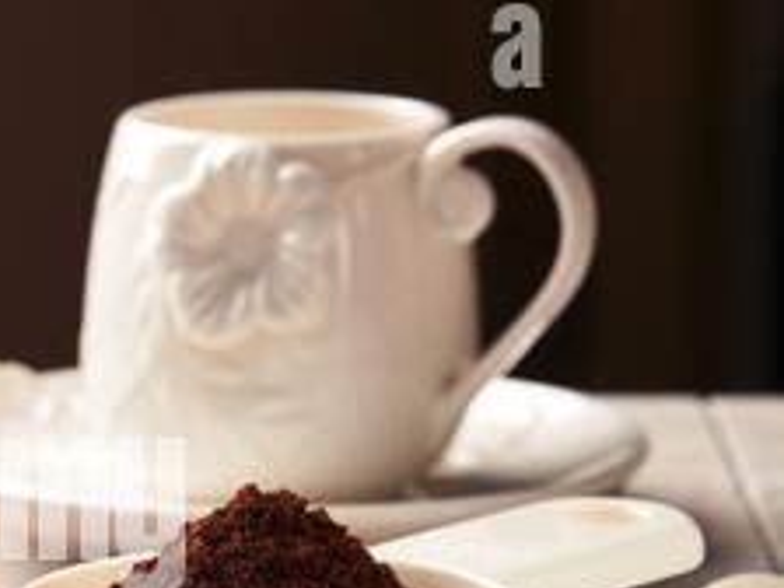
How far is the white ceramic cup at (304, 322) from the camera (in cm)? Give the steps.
Edges: (86, 257), (594, 257)
Physical size ≈ 8.7 cm
Apparent size = 594 - 86 = 508 px
Focal length ≈ 5650 px
Depth = focal length × physical size / apparent size = 5650 × 8.7 / 508 = 96.8 cm
